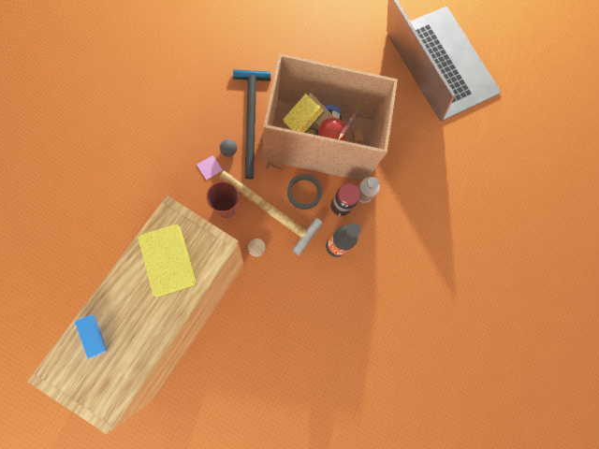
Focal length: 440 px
Guess how far the hammer at <277, 214> is from the lens.
A) 13.1 centimeters B) 57.2 centimeters C) 119.4 centimeters D) 27.4 centimeters
-> C
From where this photo was taken, how far away is the ball at <227, 148>?
A) 119.9 centimeters B) 188.9 centimeters
-> A
hey which is further back, the surface at <288, 276> or the surface at <134, 278>
A) the surface at <134, 278> B) the surface at <288, 276>
-> B
Along the viewing direction, how far away is the cylinder at <256, 247>?
A) 65.7 centimeters B) 36.9 centimeters C) 209.0 centimeters D) 117.2 centimeters
-> D
